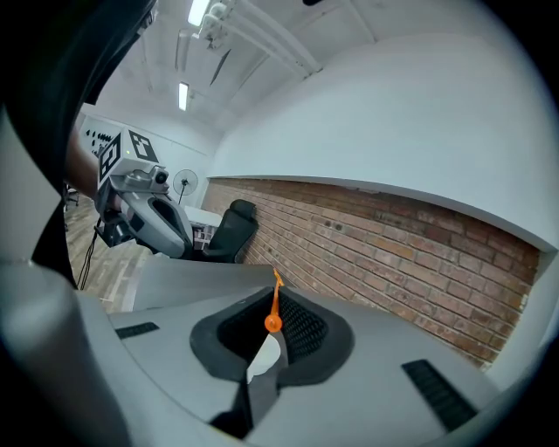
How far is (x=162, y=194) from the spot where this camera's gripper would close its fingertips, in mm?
198

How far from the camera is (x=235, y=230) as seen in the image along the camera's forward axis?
129.8 centimetres

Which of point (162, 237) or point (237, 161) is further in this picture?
point (237, 161)

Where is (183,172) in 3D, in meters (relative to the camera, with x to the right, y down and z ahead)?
(-2.758, -1.507, 3.187)

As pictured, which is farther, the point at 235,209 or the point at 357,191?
the point at 235,209

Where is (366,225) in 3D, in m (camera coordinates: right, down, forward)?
(0.431, 0.007, 0.581)

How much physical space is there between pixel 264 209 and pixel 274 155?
490 mm

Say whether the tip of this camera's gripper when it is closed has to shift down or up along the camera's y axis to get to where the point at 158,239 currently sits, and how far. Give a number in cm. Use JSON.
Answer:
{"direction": "up", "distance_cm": 3.7}

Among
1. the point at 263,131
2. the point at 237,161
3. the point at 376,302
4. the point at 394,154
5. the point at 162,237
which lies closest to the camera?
the point at 162,237

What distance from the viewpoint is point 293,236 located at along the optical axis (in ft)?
2.98

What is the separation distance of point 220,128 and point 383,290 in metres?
5.20

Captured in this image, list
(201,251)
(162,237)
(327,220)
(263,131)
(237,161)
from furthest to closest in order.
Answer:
(237,161) > (263,131) > (201,251) > (327,220) > (162,237)

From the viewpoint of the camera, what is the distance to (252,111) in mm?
2045

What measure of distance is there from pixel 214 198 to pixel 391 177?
3.03 meters

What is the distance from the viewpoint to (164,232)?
4.40 inches

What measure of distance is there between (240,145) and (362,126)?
1.87 m

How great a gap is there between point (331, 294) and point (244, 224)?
974 mm

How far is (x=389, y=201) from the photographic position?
20.22 inches

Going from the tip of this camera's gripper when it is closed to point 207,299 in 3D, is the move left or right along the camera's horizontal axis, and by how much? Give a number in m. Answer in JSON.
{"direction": "left", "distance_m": 0.271}

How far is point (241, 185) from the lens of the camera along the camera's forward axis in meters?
1.77

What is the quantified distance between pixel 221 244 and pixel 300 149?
113.4 cm

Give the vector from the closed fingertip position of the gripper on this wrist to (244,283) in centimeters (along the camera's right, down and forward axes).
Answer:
(-17.5, 25.5, 53.4)

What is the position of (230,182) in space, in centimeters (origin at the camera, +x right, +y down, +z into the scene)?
(-85.3, -72.3, 216.3)

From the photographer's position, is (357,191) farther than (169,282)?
Yes

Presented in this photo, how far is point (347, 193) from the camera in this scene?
0.69 m

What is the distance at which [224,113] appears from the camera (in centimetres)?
280.0

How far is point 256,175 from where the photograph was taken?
1218mm
